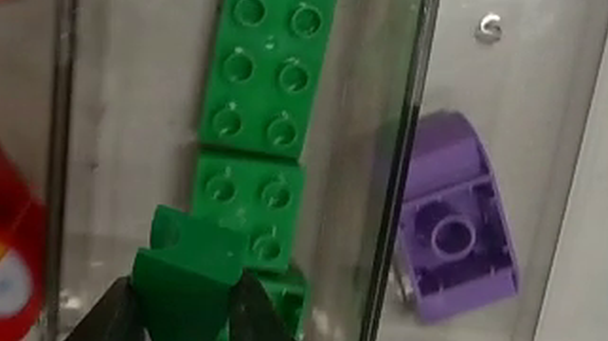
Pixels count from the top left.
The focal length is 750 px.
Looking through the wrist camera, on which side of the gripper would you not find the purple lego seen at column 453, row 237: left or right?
left
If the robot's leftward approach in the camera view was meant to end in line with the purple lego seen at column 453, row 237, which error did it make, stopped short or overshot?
overshot
